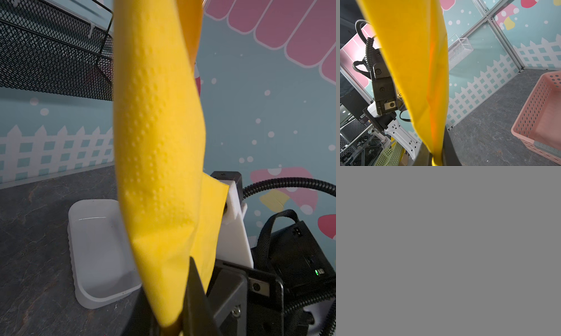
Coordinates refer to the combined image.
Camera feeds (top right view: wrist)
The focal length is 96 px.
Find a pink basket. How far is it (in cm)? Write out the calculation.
Location: (546, 110)
Endpoints: (543, 73), (543, 156)
Size in the image = 156 - 73 = 83 px
True size: about 28.6 cm
Depth = focal length * true size / size in the image = 96 * 28.6 / 83 = 33.1 cm
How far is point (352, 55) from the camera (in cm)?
71.4
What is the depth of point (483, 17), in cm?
64.2
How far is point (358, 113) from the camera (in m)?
0.816
